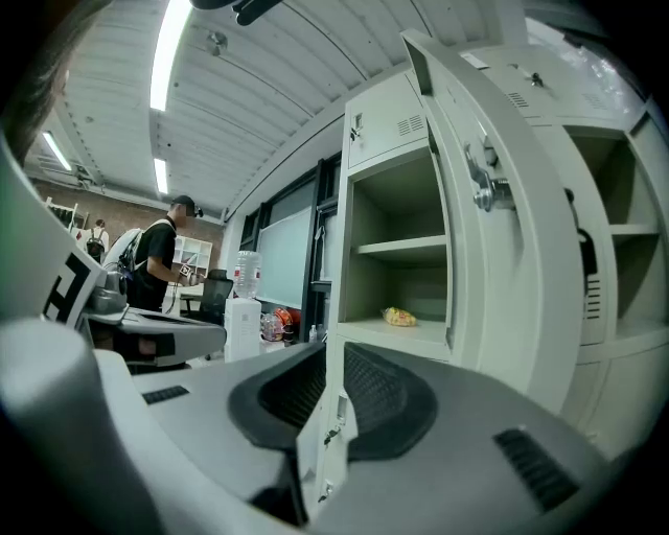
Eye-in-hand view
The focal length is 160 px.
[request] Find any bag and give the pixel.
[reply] x=399, y=317
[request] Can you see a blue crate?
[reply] No
